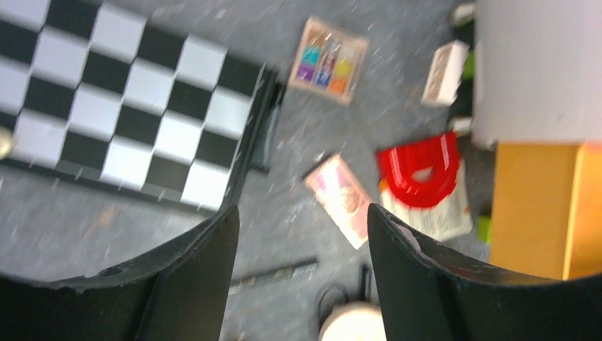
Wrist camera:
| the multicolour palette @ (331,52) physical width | 3 inches |
